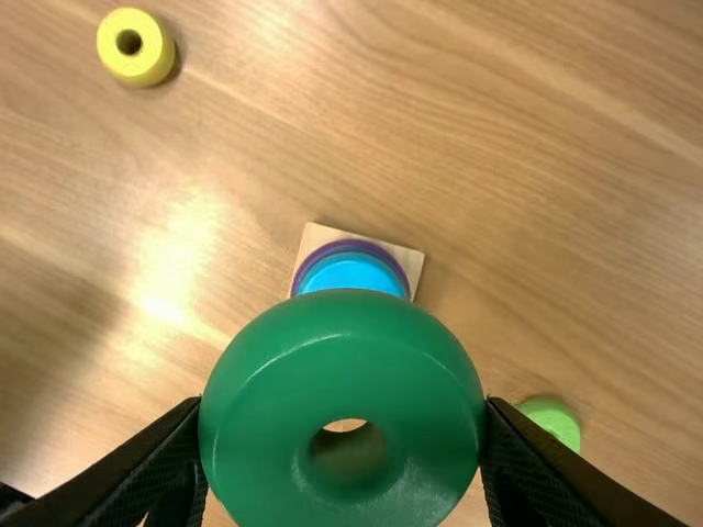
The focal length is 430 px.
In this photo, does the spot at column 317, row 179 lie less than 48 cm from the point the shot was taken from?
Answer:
yes
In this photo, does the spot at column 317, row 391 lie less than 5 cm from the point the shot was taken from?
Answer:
no
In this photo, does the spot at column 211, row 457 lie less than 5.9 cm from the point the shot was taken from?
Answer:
no
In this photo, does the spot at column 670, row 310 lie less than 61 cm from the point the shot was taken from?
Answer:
yes
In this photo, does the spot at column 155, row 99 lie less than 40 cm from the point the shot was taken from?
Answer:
yes
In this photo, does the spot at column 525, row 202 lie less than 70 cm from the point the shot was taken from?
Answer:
yes
